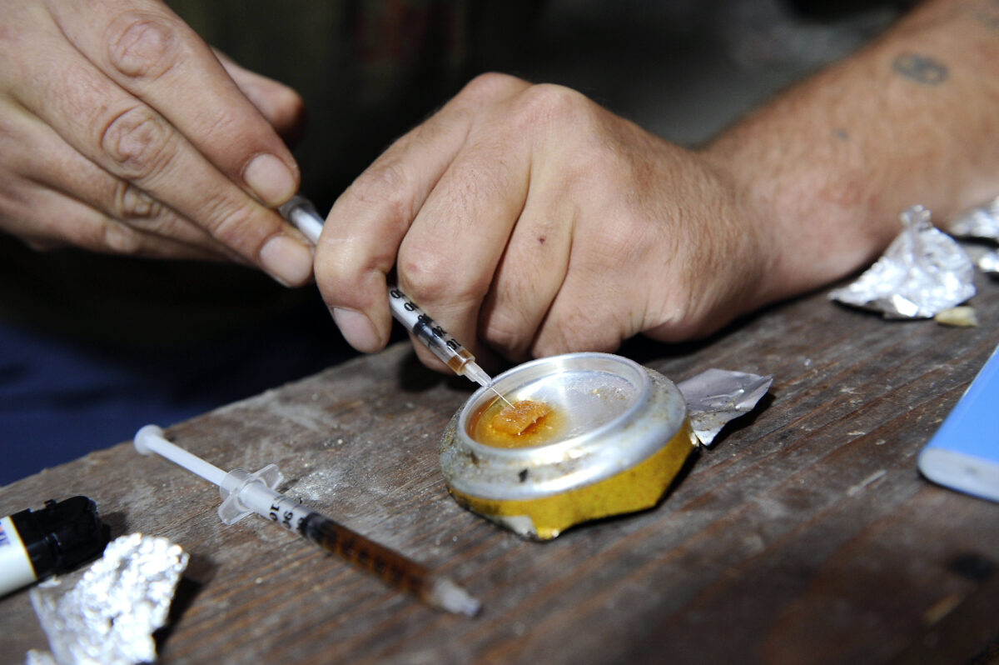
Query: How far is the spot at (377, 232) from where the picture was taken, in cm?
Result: 26.8 centimeters from the camera.
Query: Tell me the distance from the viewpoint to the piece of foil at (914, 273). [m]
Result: Approximately 0.290 meters.
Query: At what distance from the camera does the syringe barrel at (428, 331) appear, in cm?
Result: 27.3 centimeters from the camera.
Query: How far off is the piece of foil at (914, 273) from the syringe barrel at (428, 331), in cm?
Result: The distance is about 15.7 centimeters.
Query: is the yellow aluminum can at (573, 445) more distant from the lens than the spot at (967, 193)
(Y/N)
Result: N
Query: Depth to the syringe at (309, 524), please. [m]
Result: Estimated at 0.222 meters.
